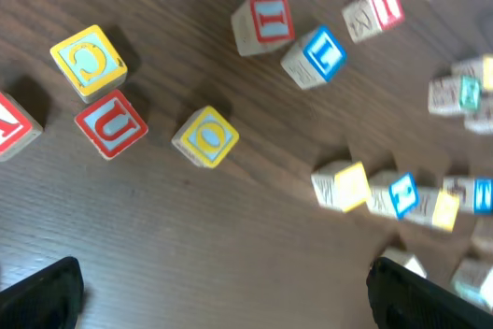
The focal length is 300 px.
<question>Should an alarm that triggers when the yellow block at [354, 193] is right of the gripper in the camera view stay silent?
(A) no
(B) yes</question>
<answer>A</answer>
<question>Is it wrong to say the yellow cube at [206, 136] isn't to the left of the yellow block at [354, 193]?
(A) yes
(B) no</question>
<answer>A</answer>
<question>If you pan a magnifier downward starting at the photo's top edge, which of the yellow block at [354, 193] or the yellow cube at [206, 136] does it pass over first?
(A) the yellow cube
(B) the yellow block</question>
<answer>A</answer>
<question>Approaching the wooden block at [91, 64] to sweep it apart from the yellow cube at [206, 136]: come at it from the right or left, in camera terms?
(A) right
(B) left</question>
<answer>A</answer>
<question>Quick one, camera's view: which side of the wooden block at [91, 64] is farther from the gripper, left or right?
(A) left
(B) right</question>
<answer>A</answer>
